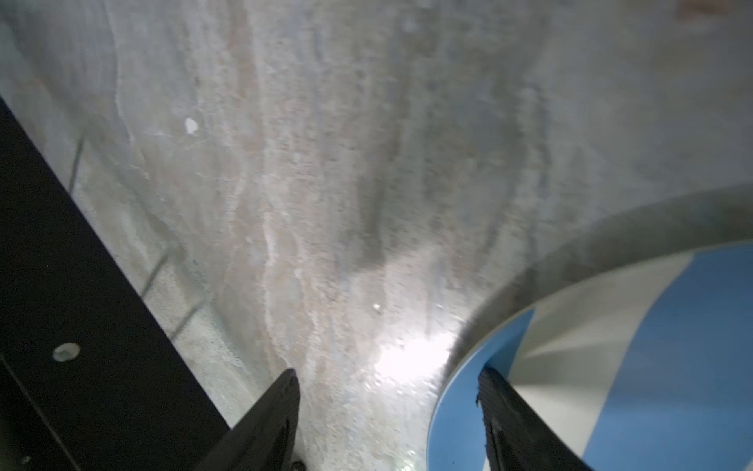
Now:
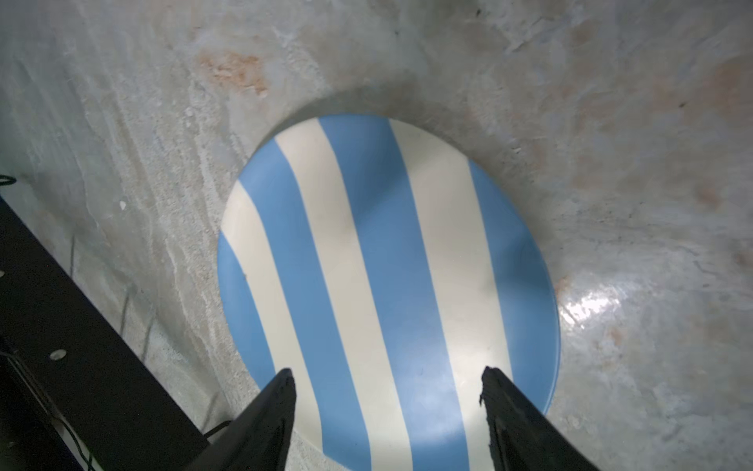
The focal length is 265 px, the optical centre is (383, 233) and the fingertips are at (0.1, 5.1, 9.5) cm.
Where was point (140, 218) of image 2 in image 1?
[223, 160]
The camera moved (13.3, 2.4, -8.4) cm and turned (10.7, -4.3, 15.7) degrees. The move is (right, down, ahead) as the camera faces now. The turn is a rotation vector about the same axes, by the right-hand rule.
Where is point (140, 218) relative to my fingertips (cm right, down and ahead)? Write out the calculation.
Same point in image 1: (223, 160)
Lens distortion: small
Without the rotation = (223, 160) rotated by (-10.7, 4.3, -15.7) degrees = (245, 253)
Parallax in x = 245 - 140 = 105 px
Pixels from centre = 245 - 383 = -138 px
Depth = (focal length · move right - pixels from centre · move ahead) / parallax = (265 · 13.3 - (-138) · (-8.4)) / 105 = (3524.5 - 1159.2) / 105 = 2365.3 / 105 = 22.5 cm
Right of the camera = (x - centre x) · depth / focal length = (140 - 383) · 22.5 / 265 = -20.6 cm
Down from the camera = (y - centre y) · depth / focal length = (218 - 233) · 22.5 / 265 = -1.3 cm
From the fingertips = (right, down, depth) - fingertips = (-20.6, -1.3, 22.5) - (0.1, 5.1, 9.5) = (-20.7, -6.4, 13.0) cm
Between the fingers? no
